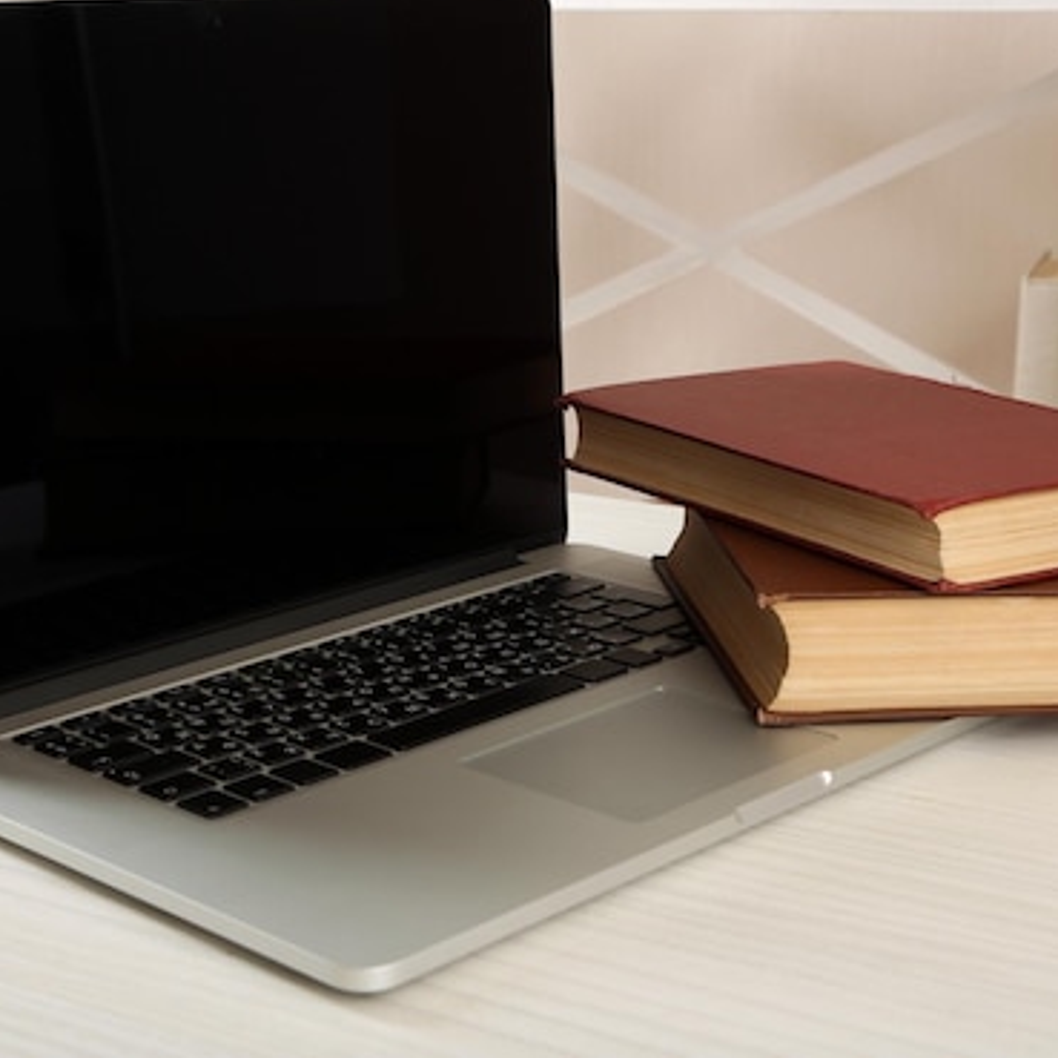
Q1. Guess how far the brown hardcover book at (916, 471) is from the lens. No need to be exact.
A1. It's 1088 mm away.

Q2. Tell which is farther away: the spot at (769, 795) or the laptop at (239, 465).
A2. The laptop at (239, 465) is more distant.

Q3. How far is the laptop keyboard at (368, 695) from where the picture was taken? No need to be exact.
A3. It's 1095 mm away.

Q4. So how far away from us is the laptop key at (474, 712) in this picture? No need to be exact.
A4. It's 1079 mm away.

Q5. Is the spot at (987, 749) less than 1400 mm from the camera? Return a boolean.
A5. True

